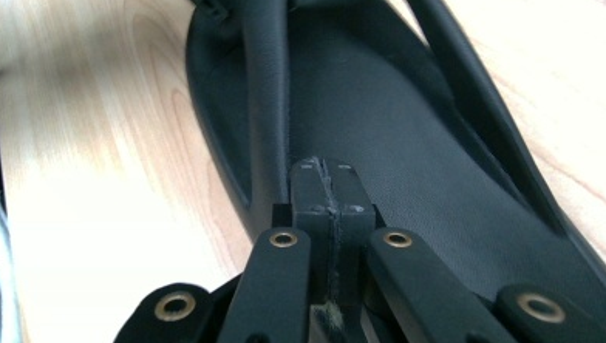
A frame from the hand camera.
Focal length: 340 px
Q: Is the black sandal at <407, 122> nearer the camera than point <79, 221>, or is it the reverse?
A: The black sandal at <407, 122>.
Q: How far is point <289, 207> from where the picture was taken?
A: 8.9 cm.
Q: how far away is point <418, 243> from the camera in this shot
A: 7.0 cm.
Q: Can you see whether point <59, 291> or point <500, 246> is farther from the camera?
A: Point <59, 291>.
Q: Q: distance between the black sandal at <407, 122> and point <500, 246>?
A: 6.8 cm.
